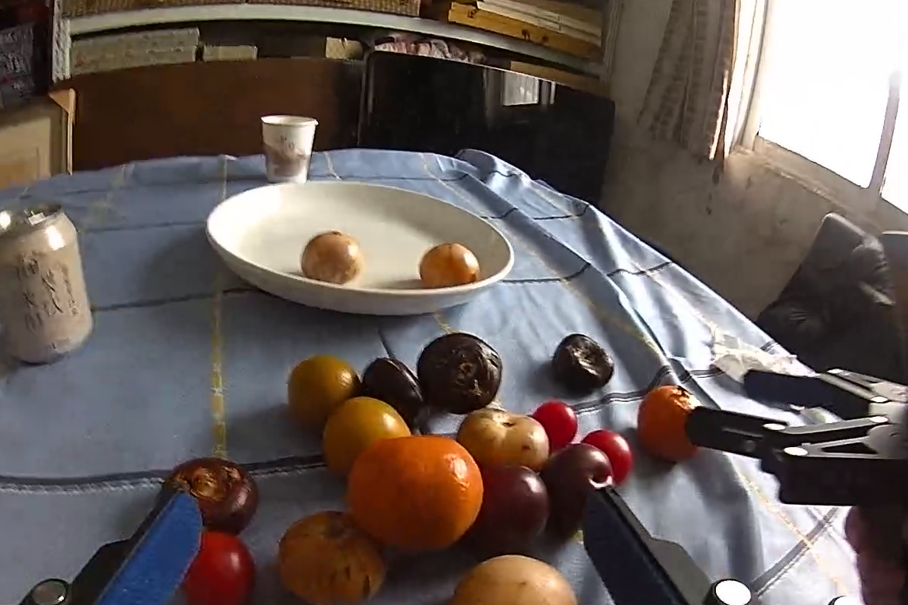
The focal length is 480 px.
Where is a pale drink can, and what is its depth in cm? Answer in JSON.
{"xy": [38, 285], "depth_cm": 21.9}
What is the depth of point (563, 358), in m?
0.299
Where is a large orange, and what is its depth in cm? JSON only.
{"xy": [415, 491], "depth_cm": 15.1}
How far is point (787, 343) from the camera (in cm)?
93.1
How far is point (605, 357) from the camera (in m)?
0.299
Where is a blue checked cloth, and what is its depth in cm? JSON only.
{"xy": [149, 285], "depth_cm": 33.6}
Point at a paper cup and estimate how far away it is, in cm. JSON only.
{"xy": [287, 149], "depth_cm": 55.5}
